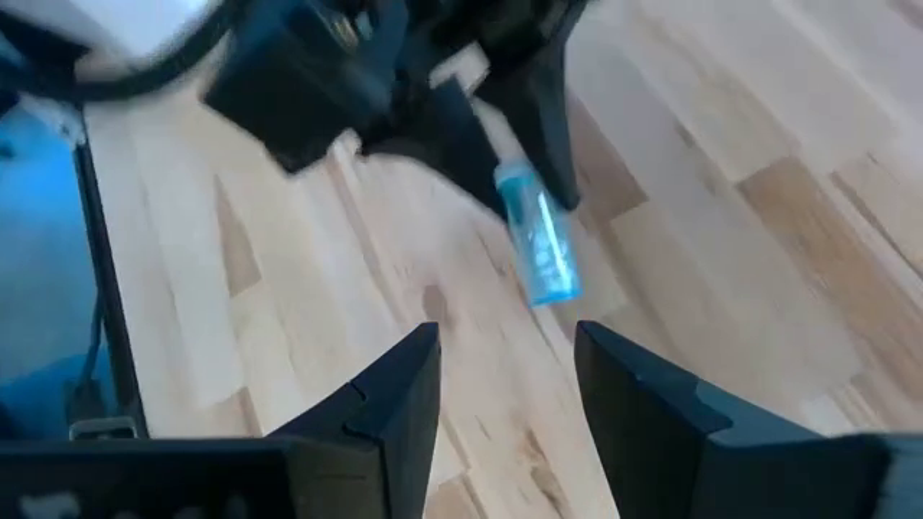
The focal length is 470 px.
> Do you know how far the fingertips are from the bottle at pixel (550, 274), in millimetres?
75
